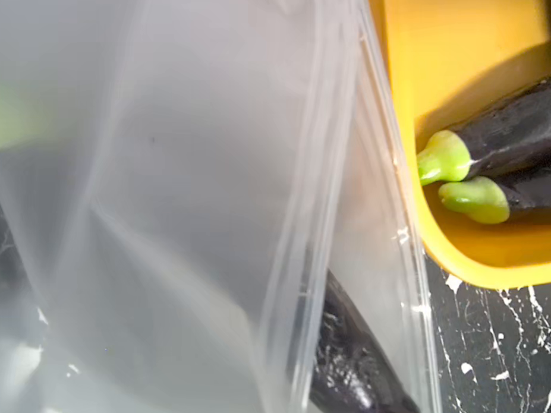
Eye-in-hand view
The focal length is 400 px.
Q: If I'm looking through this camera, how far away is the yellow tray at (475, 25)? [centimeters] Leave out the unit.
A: 22.4
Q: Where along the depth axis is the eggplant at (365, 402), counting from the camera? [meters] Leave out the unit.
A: 0.107
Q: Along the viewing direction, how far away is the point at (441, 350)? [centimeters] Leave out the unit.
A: 22.9
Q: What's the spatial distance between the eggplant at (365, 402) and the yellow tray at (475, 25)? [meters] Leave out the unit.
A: 0.207
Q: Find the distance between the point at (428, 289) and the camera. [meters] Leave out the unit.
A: 0.225
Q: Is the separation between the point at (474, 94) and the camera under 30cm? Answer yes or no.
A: yes
